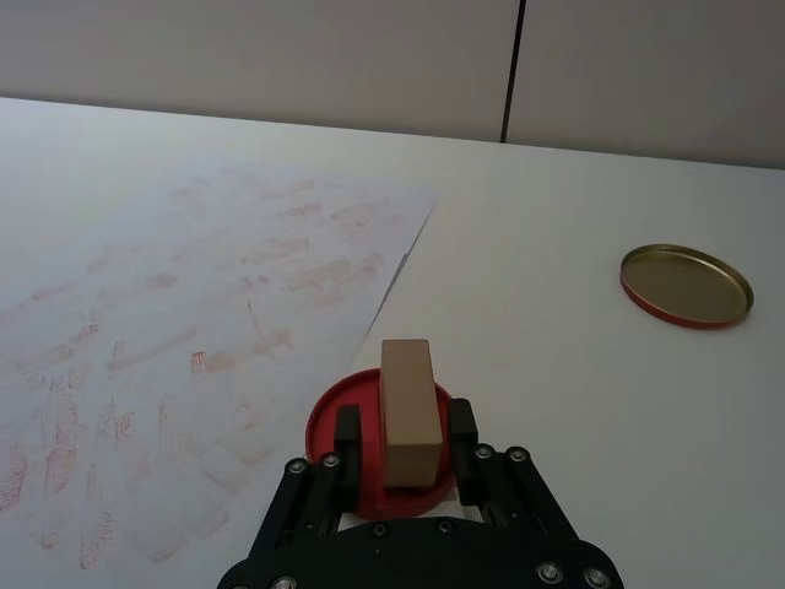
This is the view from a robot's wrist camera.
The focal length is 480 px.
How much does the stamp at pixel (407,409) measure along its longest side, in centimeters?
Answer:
5 centimeters.
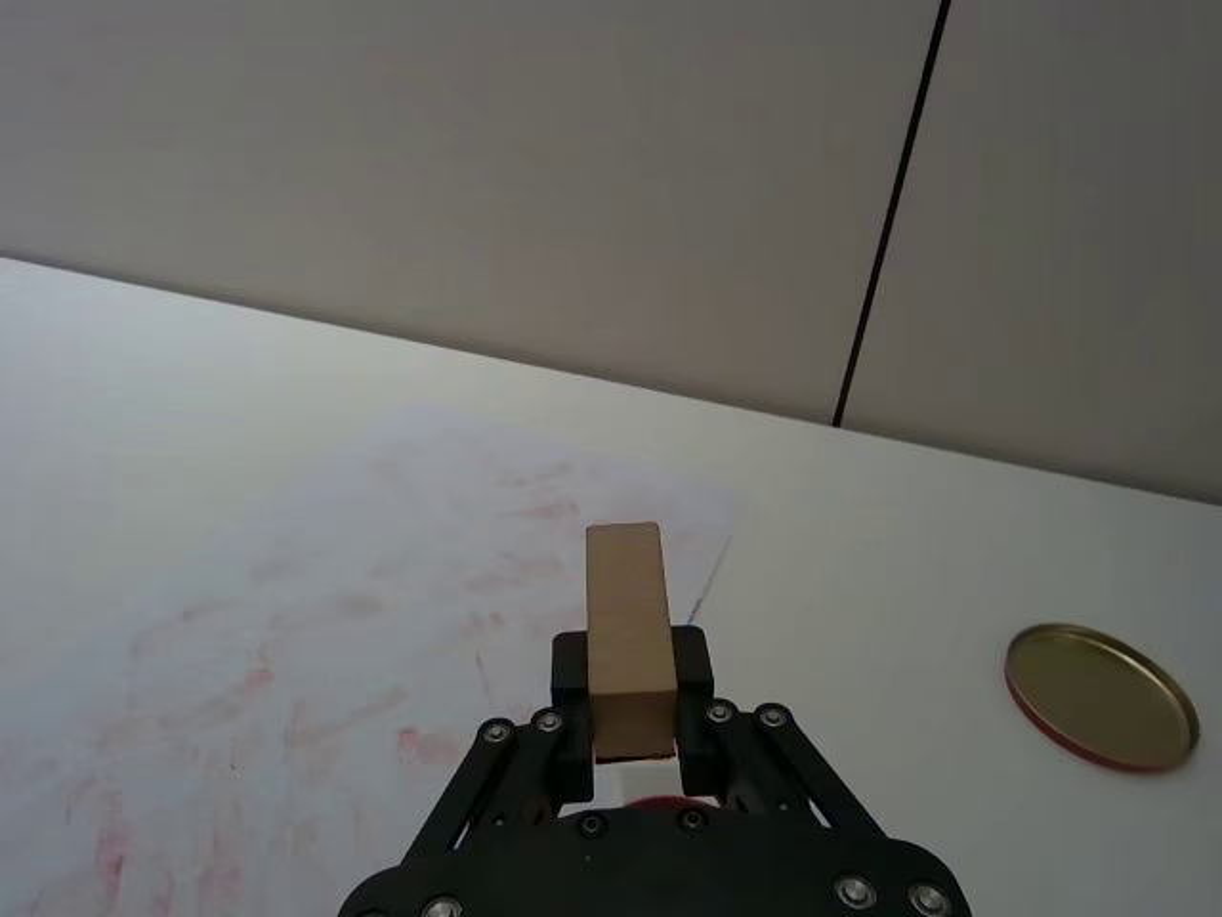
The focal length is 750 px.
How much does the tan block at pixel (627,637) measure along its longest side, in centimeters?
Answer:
5 centimeters.
